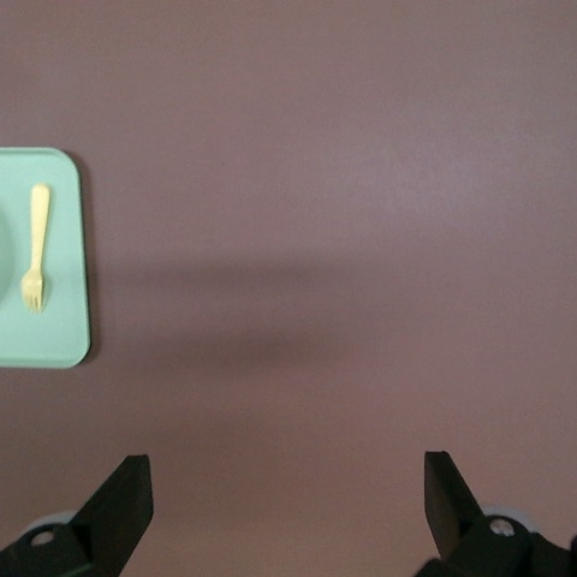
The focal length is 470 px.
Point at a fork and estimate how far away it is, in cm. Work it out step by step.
Location: (36, 245)
Edge pixels: (31, 309), (40, 183)
Apparent size = sqrt((40 - 31)^2 + (309 - 183)^2) = 126 px
True size ≈ 15.5 cm
Depth = focal length * true size / apparent size = 470 * 15.5 / 126 = 57.8 cm
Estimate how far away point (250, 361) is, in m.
0.57
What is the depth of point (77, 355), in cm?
58.3
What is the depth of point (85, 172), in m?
0.55
